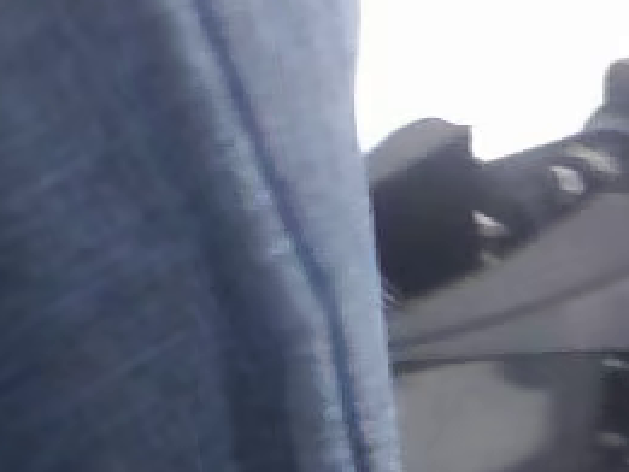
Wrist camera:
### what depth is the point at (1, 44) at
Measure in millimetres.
105

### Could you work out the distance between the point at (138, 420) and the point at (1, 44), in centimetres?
3.5

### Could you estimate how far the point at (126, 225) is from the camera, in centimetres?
10.5

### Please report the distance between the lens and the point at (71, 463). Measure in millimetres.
110

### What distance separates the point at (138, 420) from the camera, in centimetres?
10.9

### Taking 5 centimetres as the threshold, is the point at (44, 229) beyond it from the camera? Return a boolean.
true

